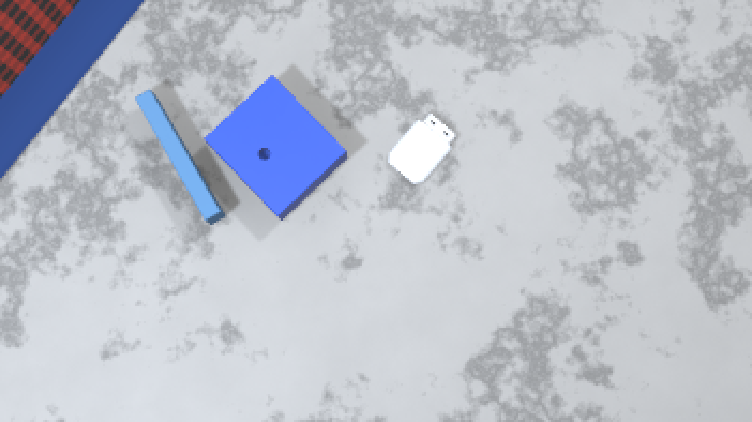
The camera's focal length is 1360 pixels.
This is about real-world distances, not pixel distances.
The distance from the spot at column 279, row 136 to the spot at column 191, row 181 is 0.072 meters.
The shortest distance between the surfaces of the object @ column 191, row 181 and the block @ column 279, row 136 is 0.016 meters.
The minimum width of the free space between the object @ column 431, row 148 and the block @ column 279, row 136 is 0.030 meters.
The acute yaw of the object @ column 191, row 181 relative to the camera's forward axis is 31 degrees.
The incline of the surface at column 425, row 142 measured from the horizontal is 1 degree.
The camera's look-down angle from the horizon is 84 degrees.
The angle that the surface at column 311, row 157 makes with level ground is 0 degrees.
